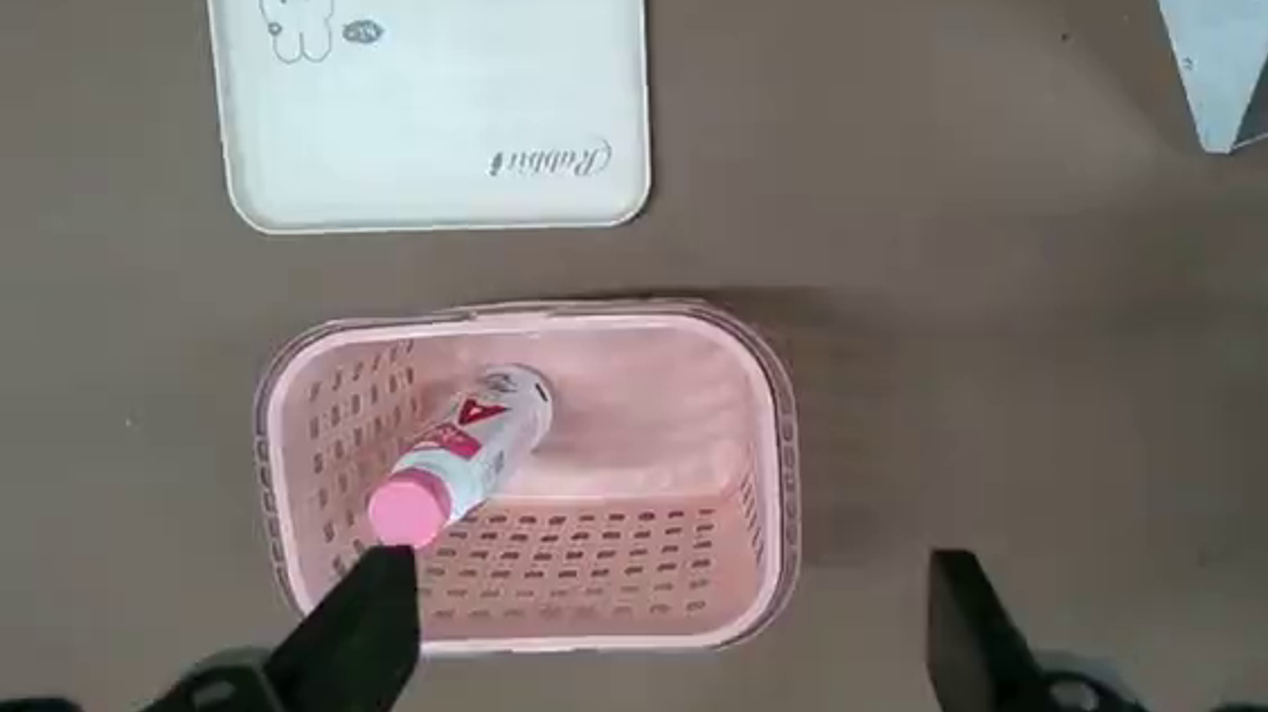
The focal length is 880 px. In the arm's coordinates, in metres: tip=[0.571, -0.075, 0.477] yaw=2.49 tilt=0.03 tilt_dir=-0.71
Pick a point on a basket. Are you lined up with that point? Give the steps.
Basket: at (753, 402)
Spot straight below the gripper: (742, 265)
Error right in the picture ≈ 0.010 m
Error up in the picture ≈ -0.058 m
Picture right, in the arm's axes = (cos(yaw), sin(yaw)) = (cos(2.49), sin(2.49)) = (-0.795, 0.606)
Picture up, in the arm's axes = (-sin(yaw), cos(yaw)) = (-0.606, -0.795)
Move = error right · picture right + error up · picture up = 0.010 · (-0.795, 0.606) + (-0.058) · (-0.606, -0.795) = (0.027, 0.052) m
New position = tip + move = (0.571, -0.075) + (0.027, 0.052) = (0.598, -0.023) m
Length of the move = √(0.027² + 0.052²) = 0.059 m
Lined up (within 0.02 m)? 0.059 ≥ 0.02, so no
